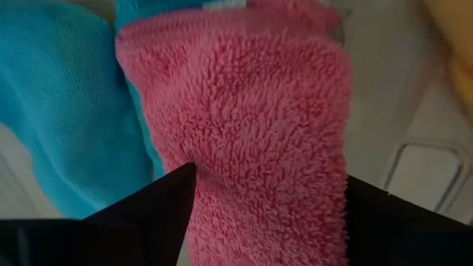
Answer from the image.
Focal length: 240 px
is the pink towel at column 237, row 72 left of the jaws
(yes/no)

yes

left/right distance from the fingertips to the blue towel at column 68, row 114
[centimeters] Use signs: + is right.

-10.1

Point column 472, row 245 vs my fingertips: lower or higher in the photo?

lower

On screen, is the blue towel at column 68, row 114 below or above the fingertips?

above

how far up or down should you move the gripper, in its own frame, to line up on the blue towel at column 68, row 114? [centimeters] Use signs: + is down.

-2.3

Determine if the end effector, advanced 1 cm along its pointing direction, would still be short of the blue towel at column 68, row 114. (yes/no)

yes

